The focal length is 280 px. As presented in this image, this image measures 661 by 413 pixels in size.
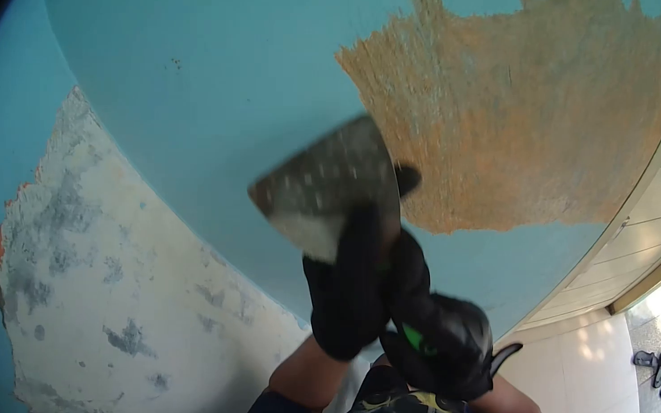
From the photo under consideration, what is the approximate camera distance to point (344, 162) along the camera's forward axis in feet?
0.59

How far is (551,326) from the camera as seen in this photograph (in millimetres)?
969

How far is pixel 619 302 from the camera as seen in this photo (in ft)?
2.71

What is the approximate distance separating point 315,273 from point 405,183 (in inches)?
3.64

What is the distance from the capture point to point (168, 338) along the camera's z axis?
25.6cm

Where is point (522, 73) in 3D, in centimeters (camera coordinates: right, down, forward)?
(13.4, -10.1, 14.7)

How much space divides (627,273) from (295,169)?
5.169ft

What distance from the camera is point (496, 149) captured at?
0.672 ft

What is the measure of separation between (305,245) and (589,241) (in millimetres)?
453

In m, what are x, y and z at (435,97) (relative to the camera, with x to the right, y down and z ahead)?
(0.074, -0.081, 0.179)

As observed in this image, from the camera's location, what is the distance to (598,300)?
0.87 meters

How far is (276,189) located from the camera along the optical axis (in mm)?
188

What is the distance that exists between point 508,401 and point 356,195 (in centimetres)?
31.8

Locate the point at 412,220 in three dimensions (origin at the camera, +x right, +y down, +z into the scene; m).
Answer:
(0.089, 0.015, 0.291)

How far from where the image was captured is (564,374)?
0.89 m

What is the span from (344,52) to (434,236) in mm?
238

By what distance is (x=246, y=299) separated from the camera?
43.1 centimetres

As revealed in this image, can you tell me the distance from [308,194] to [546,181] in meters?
0.24
